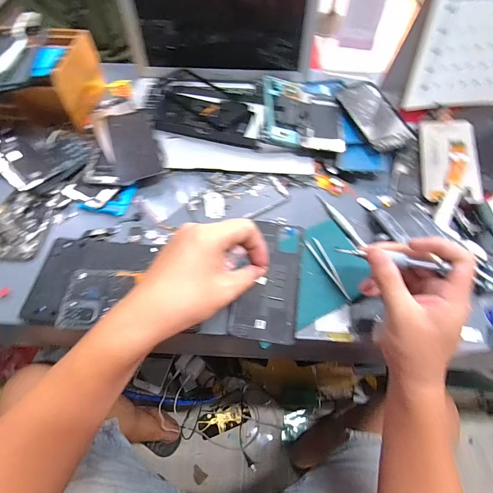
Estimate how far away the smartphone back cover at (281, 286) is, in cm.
37.5
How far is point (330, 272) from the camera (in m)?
0.368
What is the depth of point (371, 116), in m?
0.501
